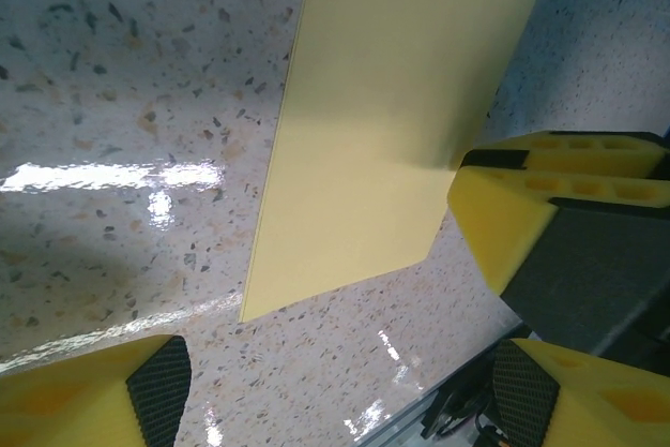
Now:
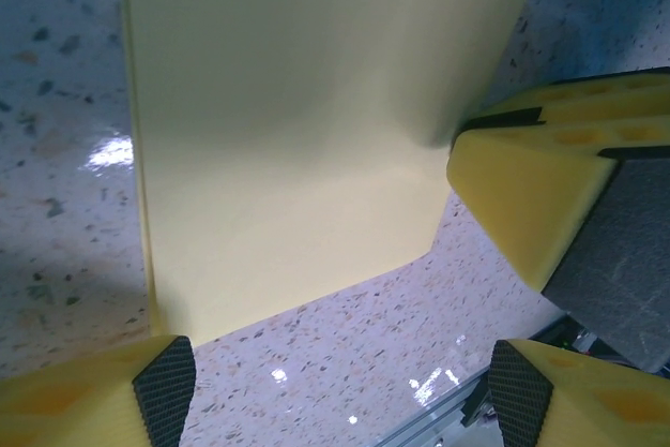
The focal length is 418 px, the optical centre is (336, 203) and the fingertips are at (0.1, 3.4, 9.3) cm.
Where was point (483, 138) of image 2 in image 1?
[476, 174]
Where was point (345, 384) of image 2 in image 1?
[345, 376]
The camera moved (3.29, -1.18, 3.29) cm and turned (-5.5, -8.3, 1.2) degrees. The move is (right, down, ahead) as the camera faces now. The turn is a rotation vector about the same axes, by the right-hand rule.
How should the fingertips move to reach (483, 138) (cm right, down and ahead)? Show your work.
In image 1: (476, 174)
Lens distortion: small
With the camera's turn undone = (476, 174) rotated by (5.5, 8.3, -1.2) degrees = (548, 126)
Parallax in x = 548 - 483 = 65 px
Pixels from centre = 548 - 336 = 212 px
Depth = (focal length * move right - pixels from centre * move ahead) / parallax = (418 * 3.29 - 212 * 3.29) / 65 = (1375.22 - 697.48) / 65 = 677.74 / 65 = 10.4 cm
Right of the camera = (x - centre x) * depth / focal length = (483 - 336) * 10.4 / 418 = 3.7 cm
Down from the camera = (y - centre y) * depth / focal length = (138 - 203) * 10.4 / 418 = -1.6 cm
Offset = (right, down, depth) - fingertips = (3.7, -1.6, 10.4) - (0.1, 3.4, 9.3) = (3.6, -5.0, 1.1) cm
If I closed now, would that point be between the fingertips? no
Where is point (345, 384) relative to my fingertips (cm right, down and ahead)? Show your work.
In image 1: (345, 376)
Lens distortion: small
With the camera's turn undone = (345, 376) rotated by (5.5, 8.3, -1.2) degrees = (408, 332)
Parallax in x = 408 - 345 = 63 px
Pixels from centre = 408 - 336 = 72 px
Depth = (focal length * move right - pixels from centre * move ahead) / parallax = (418 * 3.29 - 72 * 3.29) / 63 = (1375.22 - 236.88) / 63 = 1138.34 / 63 = 18.1 cm
Right of the camera = (x - centre x) * depth / focal length = (345 - 336) * 18.1 / 418 = 0.4 cm
Down from the camera = (y - centre y) * depth / focal length = (384 - 203) * 18.1 / 418 = 7.8 cm
Offset = (right, down, depth) - fingertips = (0.4, 7.8, 18.1) - (0.1, 3.4, 9.3) = (0.3, 4.4, 8.8) cm
If I closed now, would that point be between the fingertips? no
